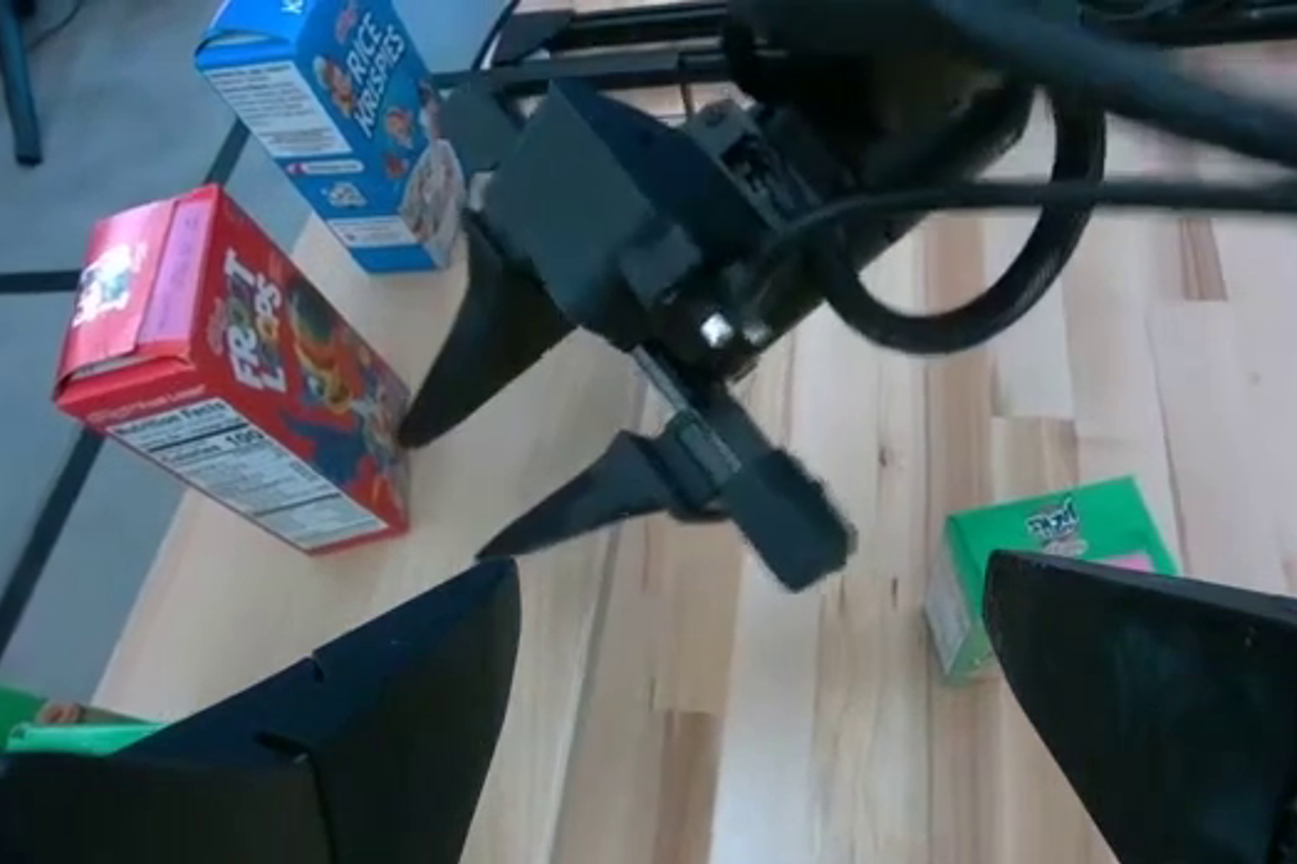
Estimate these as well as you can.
Q: Length of the red box @ column 236, row 372? Give it in millimetres.
A: 124
Q: Give me the depth of the red box @ column 236, row 372. Give it in millimetres.
A: 238
Q: From where this photo was taken, how far away is the blue box @ column 335, row 125? Give it in millimetres.
A: 303
Q: How wide do my fingers need to spread to hold the red box @ column 236, row 372? Give it in millimetres.
A: 81
